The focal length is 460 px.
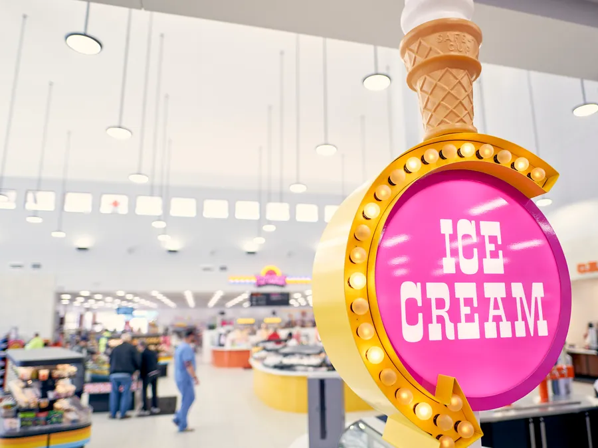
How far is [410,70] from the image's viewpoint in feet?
3.46

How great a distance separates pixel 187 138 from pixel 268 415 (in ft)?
27.1

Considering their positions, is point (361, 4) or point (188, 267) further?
point (188, 267)

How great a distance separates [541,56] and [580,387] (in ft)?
32.7

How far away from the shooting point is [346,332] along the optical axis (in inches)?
31.7

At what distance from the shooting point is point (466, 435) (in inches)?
32.0

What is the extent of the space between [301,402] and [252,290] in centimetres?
911

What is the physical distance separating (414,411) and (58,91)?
12.1 metres

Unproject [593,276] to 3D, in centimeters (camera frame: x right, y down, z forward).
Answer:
(753, 134, 1129)

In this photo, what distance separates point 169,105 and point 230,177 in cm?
652

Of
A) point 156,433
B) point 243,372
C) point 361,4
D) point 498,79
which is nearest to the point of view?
point 361,4

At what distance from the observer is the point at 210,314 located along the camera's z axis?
4677 cm

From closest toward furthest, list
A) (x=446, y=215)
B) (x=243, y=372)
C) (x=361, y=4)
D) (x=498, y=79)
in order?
1. (x=446, y=215)
2. (x=361, y=4)
3. (x=498, y=79)
4. (x=243, y=372)

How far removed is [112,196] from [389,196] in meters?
18.5

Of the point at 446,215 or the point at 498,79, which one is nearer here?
the point at 446,215

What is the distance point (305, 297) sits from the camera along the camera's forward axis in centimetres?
2877

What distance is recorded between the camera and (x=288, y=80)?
10245mm

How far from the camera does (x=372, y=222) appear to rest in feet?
2.73

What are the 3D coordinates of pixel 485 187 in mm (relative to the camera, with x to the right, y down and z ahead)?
(412, -81, 992)

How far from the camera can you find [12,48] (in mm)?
9236

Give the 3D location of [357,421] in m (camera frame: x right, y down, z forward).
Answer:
(0.46, 1.53, 3.55)

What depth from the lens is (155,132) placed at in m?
13.3

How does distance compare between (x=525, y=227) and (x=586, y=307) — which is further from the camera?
(x=586, y=307)
